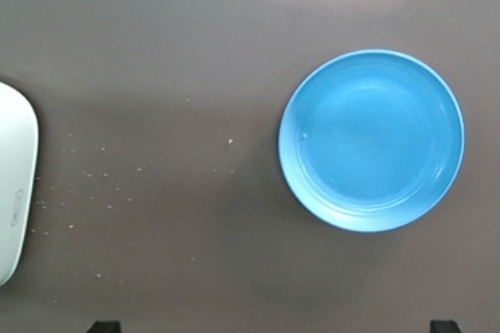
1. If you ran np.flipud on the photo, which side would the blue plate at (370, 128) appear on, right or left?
Right.
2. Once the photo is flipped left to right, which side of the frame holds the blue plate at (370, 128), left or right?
Left.
